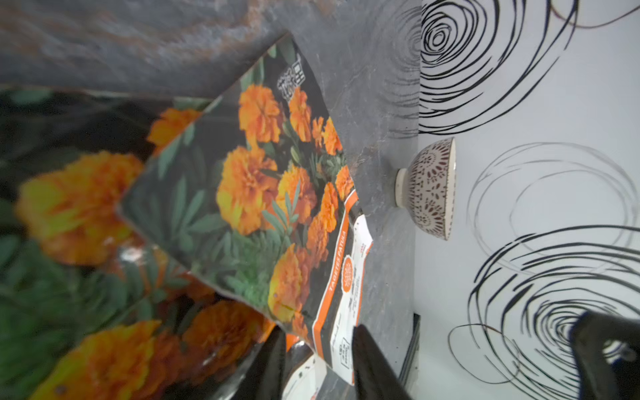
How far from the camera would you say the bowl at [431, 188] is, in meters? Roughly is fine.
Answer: 0.23m.
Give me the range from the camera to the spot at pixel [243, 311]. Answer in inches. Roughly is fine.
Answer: 4in.
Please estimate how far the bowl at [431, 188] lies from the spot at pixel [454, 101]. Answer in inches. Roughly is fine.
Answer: 10in.
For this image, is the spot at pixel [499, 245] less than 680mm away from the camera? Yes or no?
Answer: Yes.
